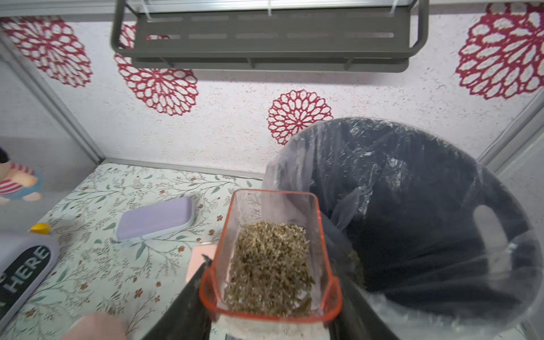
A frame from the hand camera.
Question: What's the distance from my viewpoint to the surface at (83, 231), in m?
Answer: ~0.501 meters

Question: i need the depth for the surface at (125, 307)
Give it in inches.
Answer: ~15.0 inches

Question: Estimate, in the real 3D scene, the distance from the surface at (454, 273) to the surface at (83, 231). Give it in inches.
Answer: ~29.4 inches

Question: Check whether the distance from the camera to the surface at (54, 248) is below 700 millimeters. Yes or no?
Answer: yes

